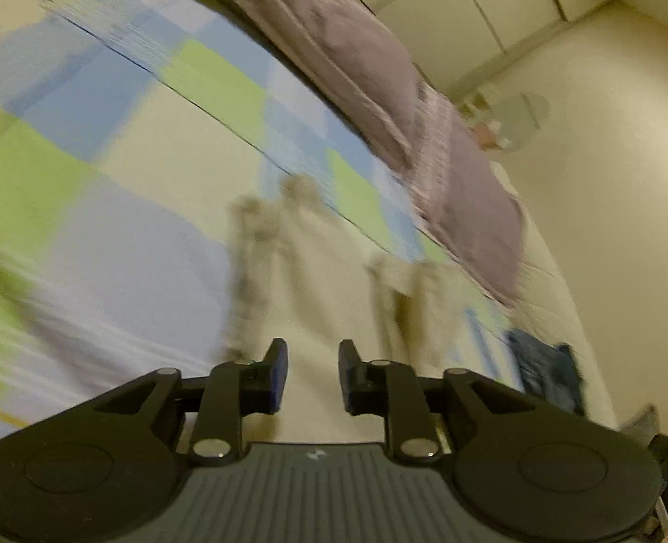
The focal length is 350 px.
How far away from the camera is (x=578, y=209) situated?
1395 mm

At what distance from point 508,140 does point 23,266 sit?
215.3cm

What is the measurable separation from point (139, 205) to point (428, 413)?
0.211 m

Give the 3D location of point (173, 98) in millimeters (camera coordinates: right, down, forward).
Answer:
(-155, -170, 292)

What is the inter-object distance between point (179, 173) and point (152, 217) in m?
0.060

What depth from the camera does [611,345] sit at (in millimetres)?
1075

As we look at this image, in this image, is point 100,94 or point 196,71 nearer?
point 100,94

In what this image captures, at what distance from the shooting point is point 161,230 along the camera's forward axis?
0.695ft

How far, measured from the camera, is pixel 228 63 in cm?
42.2

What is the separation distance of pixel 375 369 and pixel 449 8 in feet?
7.936

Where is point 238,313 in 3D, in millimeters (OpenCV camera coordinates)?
(-64, 28, 234)

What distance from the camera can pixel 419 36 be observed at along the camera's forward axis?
185.0cm

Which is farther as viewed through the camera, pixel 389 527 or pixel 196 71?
pixel 196 71

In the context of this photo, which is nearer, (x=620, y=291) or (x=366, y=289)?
(x=366, y=289)

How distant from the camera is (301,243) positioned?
10.89 inches

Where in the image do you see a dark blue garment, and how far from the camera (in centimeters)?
(546, 371), 94.2 centimeters

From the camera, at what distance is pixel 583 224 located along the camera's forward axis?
53.25 inches

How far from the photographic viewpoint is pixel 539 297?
47.07 inches
